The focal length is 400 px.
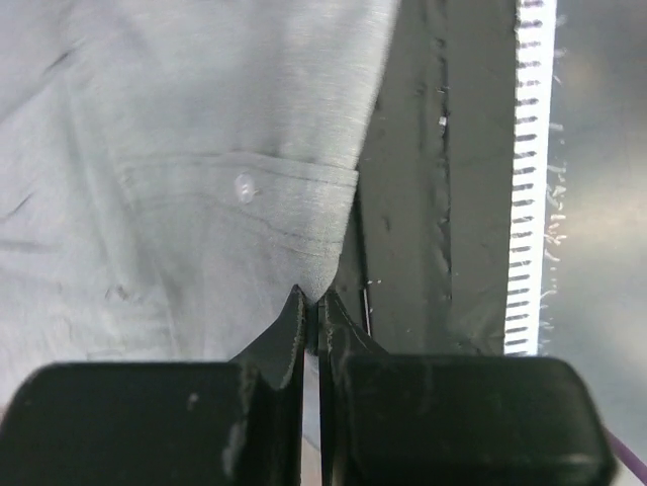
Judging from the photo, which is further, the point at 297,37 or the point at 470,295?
the point at 470,295

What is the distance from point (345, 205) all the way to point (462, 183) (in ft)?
0.262

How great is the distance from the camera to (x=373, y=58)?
23.0cm

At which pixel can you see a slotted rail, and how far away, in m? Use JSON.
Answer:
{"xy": [529, 171], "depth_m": 0.262}

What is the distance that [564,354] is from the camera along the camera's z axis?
31.2 centimetres

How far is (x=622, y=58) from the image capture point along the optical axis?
0.243 meters

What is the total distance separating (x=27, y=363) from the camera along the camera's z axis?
277 mm

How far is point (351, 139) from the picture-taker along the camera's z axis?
243 mm

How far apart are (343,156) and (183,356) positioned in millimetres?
178

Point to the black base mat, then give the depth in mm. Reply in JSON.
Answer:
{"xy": [405, 203], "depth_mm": 265}

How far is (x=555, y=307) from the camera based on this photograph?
11.69 inches

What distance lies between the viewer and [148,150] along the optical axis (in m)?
0.240

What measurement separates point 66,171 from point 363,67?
0.191m

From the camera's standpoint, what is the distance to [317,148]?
24.1 centimetres

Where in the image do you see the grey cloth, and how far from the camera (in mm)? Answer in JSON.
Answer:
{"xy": [202, 151], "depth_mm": 241}

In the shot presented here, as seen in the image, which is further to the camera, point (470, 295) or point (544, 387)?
point (470, 295)

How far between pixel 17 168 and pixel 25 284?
76 mm

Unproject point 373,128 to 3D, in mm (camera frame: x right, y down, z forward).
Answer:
(31, -73, 249)

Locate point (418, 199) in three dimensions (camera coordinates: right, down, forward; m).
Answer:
(0.062, -0.030, 0.264)

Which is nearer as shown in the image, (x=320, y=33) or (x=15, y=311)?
(x=320, y=33)
